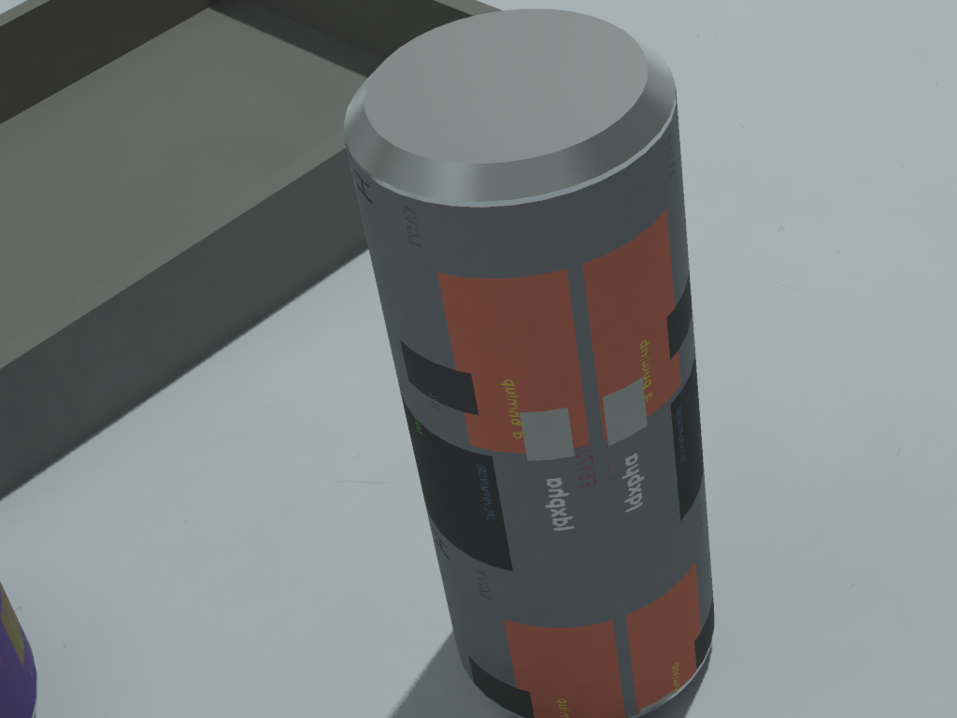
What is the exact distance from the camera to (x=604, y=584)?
0.311 m

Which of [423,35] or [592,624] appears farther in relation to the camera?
[592,624]

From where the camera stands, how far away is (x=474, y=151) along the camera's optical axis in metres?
0.260

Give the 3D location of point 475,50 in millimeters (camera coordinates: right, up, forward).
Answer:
(-1, 50, 282)

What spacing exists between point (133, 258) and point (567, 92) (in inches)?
9.35

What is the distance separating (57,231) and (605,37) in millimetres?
257

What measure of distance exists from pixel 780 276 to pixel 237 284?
0.453 ft

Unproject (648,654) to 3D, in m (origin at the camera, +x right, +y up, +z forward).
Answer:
(0.032, -0.056, 0.327)

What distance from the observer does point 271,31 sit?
566 mm

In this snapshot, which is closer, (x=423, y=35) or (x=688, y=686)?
(x=423, y=35)

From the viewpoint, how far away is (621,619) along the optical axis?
318 millimetres

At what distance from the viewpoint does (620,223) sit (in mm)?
265

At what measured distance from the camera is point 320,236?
459mm

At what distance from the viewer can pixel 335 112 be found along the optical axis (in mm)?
522

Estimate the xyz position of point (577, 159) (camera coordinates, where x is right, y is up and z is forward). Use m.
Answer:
(0.015, 0.029, 0.257)

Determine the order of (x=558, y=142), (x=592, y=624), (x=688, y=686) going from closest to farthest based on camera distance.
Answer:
(x=558, y=142), (x=592, y=624), (x=688, y=686)

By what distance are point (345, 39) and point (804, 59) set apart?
0.144 meters

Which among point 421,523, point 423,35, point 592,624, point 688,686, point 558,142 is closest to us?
point 558,142

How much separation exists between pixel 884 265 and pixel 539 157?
0.204 meters

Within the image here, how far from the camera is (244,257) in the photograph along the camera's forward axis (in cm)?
44.3

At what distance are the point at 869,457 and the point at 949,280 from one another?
0.217ft

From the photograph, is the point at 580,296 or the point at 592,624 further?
the point at 592,624

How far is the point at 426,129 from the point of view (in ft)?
0.873
